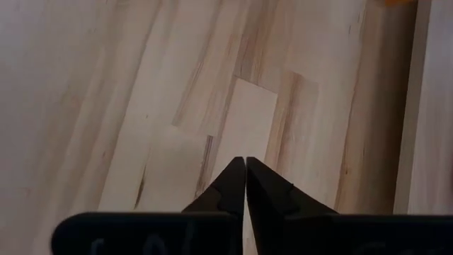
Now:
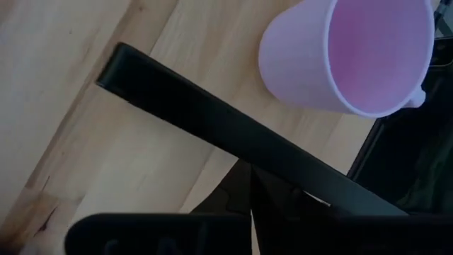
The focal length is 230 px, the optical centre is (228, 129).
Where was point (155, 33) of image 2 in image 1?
[357, 184]
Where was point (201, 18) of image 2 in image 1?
[422, 176]
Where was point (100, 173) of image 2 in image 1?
out of view
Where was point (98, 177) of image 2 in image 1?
out of view
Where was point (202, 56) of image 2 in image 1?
[427, 205]
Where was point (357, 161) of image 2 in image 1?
out of view
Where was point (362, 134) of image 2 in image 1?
out of view
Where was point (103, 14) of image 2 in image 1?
[327, 189]
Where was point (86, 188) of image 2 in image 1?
out of view
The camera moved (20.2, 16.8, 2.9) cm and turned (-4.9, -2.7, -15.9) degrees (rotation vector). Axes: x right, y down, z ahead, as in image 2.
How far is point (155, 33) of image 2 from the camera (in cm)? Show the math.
Same point in image 1: (357, 184)
Lens distortion: small
Without the rotation = (357, 184) rotated by (4.9, 2.7, 15.9) degrees = (351, 200)
Disparity in x = 351 − 155 = 196 px
Pixels from centre = 351 − 228 = 123 px
Depth = (focal length × move right − pixels from centre × move ahead) / disparity = (230 × 20.2 − 123 × 2.9) / 196 = (4646 − 356.7) / 196 = 4289.3 / 196 = 21.9 cm
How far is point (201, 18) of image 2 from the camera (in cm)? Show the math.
Same point in image 1: (422, 176)
Lens distortion: small
Without the rotation = (422, 176) rotated by (4.9, 2.7, 15.9) degrees = (418, 211)
Disparity in x = 418 − 201 = 217 px
Pixels from centre = 418 − 228 = 190 px
Depth = (focal length × move right − pixels from centre × move ahead) / disparity = (230 × 20.2 − 190 × 2.9) / 217 = (4646 − 551) / 217 = 4095 / 217 = 18.9 cm
